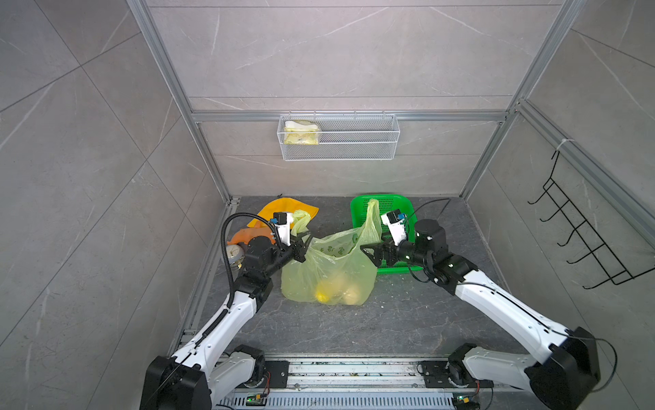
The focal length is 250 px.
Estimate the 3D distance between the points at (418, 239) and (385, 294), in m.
0.392
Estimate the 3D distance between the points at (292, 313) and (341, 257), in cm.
32.0
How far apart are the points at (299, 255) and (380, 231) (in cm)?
25.7
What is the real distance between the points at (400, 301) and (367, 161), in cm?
59.6
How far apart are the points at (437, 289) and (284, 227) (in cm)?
63.5
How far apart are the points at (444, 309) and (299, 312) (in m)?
0.512
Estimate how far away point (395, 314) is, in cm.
87.2
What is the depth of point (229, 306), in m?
0.531
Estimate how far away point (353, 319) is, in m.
0.861
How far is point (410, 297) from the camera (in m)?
0.908
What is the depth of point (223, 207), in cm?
126.7
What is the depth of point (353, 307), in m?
0.887
